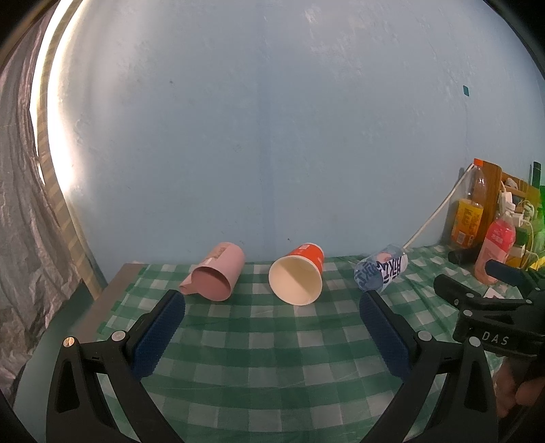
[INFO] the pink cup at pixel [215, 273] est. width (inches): 2.8
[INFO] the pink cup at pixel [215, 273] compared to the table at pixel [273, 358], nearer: table
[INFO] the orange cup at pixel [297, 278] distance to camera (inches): 13.6
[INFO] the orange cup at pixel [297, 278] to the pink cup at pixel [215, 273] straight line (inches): 5.5
